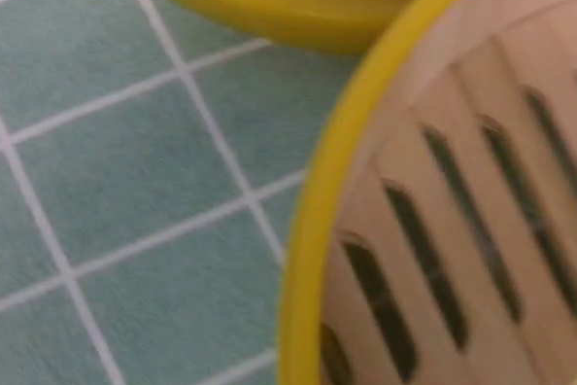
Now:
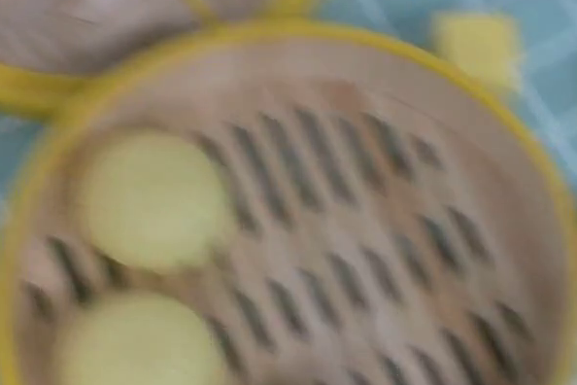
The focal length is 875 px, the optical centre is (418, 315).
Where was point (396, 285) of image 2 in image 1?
out of view
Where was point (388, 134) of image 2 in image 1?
out of view
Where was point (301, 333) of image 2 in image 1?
out of view
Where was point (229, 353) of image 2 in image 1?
out of view
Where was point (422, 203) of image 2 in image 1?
out of view
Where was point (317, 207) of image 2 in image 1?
out of view
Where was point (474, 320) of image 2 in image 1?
out of view
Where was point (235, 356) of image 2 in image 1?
out of view
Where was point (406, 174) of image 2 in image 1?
out of view
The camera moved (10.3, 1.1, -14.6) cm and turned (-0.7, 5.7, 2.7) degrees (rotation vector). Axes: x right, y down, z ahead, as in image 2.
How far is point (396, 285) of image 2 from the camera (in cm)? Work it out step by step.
Same point in image 1: out of view, so can't triangulate
Estimated depth ≈ 36.0 cm
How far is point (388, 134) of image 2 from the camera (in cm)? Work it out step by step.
Same point in image 1: out of view, so can't triangulate
Estimated depth ≈ 37.5 cm
